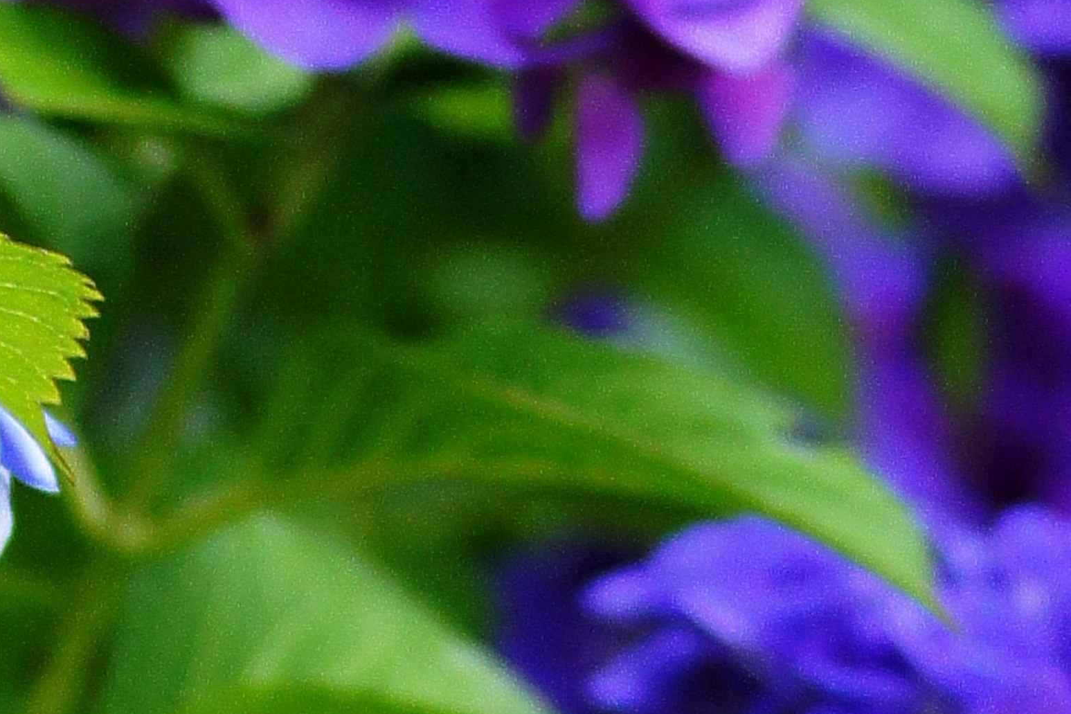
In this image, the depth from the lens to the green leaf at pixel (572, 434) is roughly 40.5 inches.
